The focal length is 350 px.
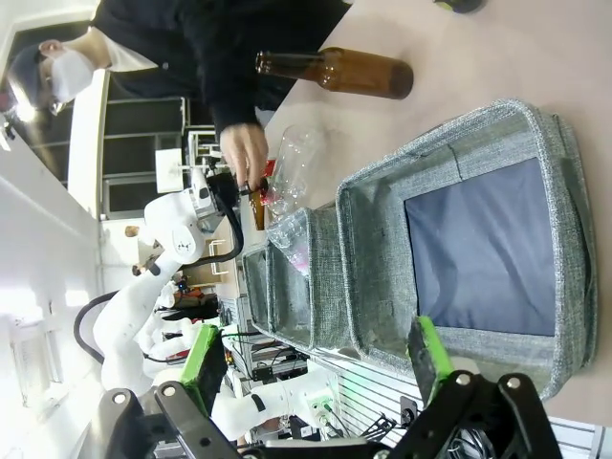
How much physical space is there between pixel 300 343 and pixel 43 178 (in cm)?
377.2

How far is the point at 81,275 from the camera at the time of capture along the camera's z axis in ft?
13.406

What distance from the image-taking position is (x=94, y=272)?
4.712 m

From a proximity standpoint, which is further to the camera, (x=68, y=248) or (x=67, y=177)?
(x=67, y=177)

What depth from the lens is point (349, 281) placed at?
1.415 feet

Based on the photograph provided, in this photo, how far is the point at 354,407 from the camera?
0.901 m

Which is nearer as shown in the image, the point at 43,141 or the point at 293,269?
the point at 293,269

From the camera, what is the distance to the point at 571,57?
200mm

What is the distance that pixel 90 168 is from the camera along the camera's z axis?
16.681 ft

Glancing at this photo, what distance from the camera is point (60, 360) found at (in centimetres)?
275.1

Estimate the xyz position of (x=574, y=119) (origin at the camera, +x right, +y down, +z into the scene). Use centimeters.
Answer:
(22.1, -9.8, 21.4)

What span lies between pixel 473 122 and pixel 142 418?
27.5 cm

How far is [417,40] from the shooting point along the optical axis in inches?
14.73

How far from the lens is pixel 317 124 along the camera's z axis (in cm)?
66.3

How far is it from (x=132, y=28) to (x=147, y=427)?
78.8 cm

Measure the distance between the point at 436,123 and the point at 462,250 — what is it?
150 mm

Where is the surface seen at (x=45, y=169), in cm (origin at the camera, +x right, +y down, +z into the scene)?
(-287.6, -74.0, 299.4)

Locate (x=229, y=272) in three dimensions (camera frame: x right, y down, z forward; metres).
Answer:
(-0.554, 0.252, 2.442)

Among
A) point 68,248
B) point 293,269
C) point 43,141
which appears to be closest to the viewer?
point 293,269

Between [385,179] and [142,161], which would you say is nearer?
[385,179]

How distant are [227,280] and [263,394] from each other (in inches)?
64.14

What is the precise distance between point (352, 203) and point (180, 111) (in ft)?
21.012

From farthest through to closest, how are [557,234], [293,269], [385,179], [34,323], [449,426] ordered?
[34,323]
[293,269]
[385,179]
[557,234]
[449,426]
